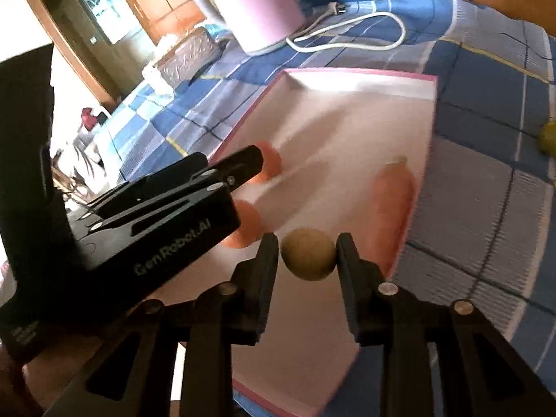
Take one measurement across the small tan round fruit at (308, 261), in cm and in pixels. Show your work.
Actual span: about 2.3 cm
Edge pixels: (308, 227), (308, 280)
Apparent span = 280 - 227 = 53 px
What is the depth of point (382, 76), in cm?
24.2
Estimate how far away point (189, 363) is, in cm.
4.3
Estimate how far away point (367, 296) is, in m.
0.073
